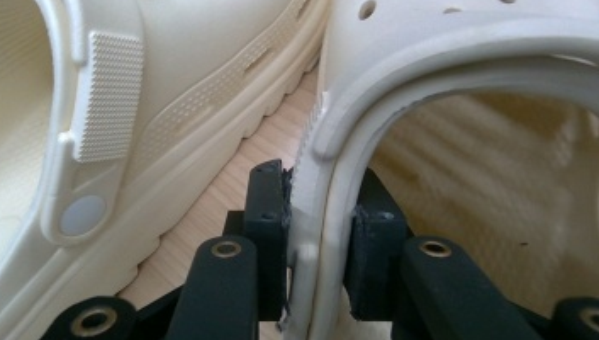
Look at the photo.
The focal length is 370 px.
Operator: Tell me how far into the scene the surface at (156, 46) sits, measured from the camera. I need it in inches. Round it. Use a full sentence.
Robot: The range from the camera to the surface at (156, 46) is 5 inches.
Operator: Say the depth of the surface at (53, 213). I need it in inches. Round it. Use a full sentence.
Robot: The range from the camera to the surface at (53, 213) is 4 inches.
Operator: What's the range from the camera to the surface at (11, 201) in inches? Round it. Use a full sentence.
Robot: From the look of it, the surface at (11, 201) is 6 inches from the camera.
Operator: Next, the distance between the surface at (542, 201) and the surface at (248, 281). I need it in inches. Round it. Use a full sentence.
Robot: The vector from the surface at (542, 201) to the surface at (248, 281) has a length of 5 inches.
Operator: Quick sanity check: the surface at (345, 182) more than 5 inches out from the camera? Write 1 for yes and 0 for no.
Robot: 0
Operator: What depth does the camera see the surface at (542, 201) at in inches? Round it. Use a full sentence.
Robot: The surface at (542, 201) lies at roughly 6 inches from the camera.
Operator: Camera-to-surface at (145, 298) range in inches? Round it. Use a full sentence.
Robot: The range from the camera to the surface at (145, 298) is 6 inches.
